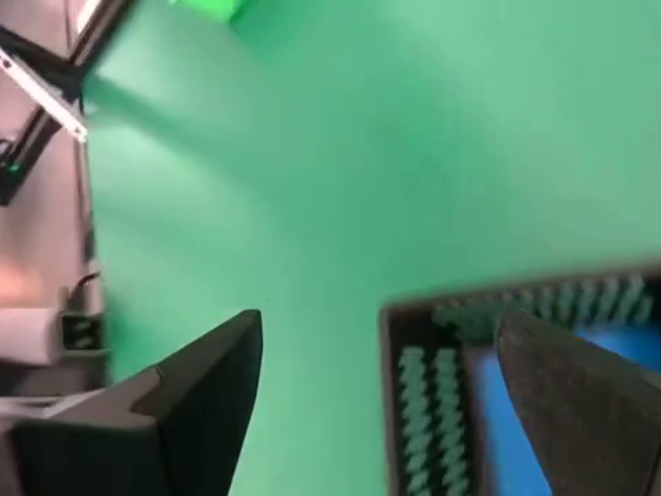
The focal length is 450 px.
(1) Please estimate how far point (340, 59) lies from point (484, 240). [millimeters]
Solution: I'd say 173 millimeters.
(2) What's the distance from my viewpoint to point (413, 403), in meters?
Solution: Estimated at 0.178 meters.
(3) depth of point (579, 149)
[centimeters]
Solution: Roughly 19.6 centimeters from the viewpoint.
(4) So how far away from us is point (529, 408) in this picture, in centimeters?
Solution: Maybe 8.9 centimeters.
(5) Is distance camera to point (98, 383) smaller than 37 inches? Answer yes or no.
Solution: Yes
